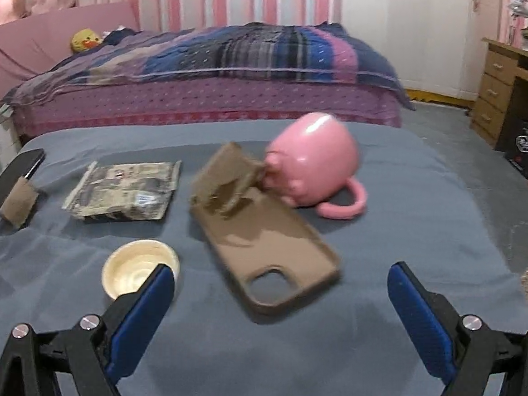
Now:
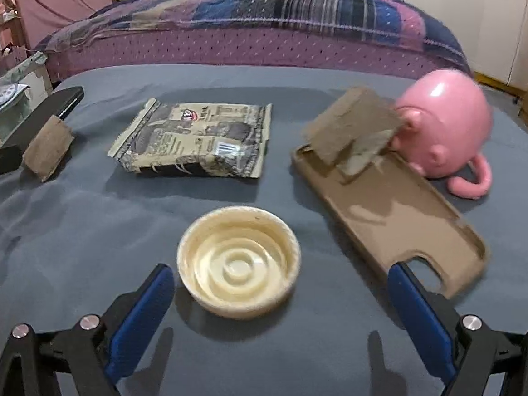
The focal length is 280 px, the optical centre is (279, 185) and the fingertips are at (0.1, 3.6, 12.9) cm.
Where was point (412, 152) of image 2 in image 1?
[281, 188]
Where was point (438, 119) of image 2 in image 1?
[295, 158]
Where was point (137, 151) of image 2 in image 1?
[83, 204]
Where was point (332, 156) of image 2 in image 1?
[207, 199]
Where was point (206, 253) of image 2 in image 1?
[122, 273]
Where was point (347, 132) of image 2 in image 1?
[215, 180]
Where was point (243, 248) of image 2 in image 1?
[146, 268]
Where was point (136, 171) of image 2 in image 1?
[82, 219]
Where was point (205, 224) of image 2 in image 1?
[121, 253]
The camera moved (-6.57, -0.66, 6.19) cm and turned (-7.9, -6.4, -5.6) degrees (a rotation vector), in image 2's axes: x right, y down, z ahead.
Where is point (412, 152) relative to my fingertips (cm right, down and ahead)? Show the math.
In image 1: (281, 188)
Lens distortion: too large to triangulate
Depth by eye ~ 18.2 cm
Right of the camera ~ 9.5 cm
Down from the camera ~ -2.3 cm
Offset = (right, down, depth) - fingertips = (9.5, -2.3, 18.2) - (0.1, 3.6, 12.9) = (9.4, -5.9, 5.3) cm
Between the fingers? no
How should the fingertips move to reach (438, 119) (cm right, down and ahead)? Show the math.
In image 1: (295, 158)
Lens distortion: too large to triangulate
Depth by eye ~ 16.2 cm
Right of the camera ~ 10.7 cm
Down from the camera ~ -4.4 cm
Offset = (right, down, depth) - fingertips = (10.7, -4.4, 16.2) - (0.1, 3.6, 12.9) = (10.6, -8.0, 3.3) cm
Between the fingers? no
